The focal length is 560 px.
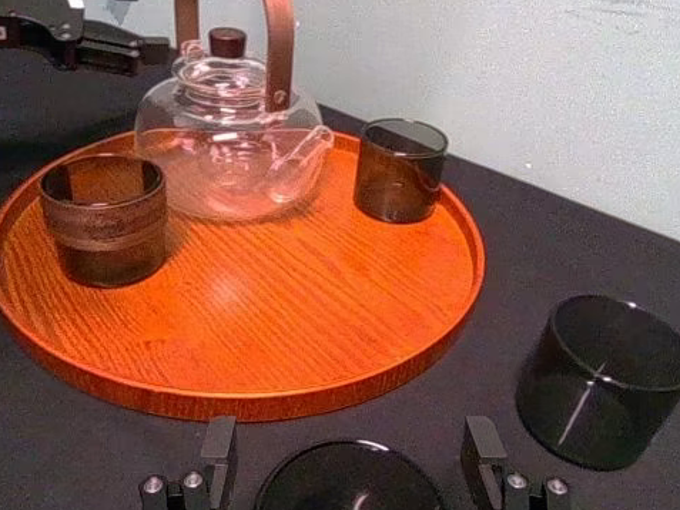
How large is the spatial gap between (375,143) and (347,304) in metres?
0.156

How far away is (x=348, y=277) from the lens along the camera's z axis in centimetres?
37.4

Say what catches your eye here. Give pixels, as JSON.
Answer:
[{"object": "half-hidden glass", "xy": [349, 496]}]

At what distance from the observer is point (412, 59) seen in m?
0.564

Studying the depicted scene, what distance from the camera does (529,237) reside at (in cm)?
44.7

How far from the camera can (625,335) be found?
0.968ft

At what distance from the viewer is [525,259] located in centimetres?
42.1

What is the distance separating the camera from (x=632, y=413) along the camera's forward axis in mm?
247

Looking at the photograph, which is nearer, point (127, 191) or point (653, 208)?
point (127, 191)

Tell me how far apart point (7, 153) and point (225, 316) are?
0.946 feet

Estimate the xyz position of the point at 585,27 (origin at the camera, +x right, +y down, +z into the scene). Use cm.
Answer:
(19.9, -18.5, 45.9)

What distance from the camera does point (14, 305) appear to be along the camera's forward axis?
0.314 meters

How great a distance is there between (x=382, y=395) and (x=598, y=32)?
0.351 metres

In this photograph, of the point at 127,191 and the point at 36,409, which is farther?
the point at 127,191

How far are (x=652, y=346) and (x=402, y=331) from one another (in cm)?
13.1

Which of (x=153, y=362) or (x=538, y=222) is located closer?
(x=153, y=362)

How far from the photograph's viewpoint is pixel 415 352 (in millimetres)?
300

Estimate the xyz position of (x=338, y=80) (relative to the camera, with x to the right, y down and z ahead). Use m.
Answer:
(-0.002, -0.195, 0.630)
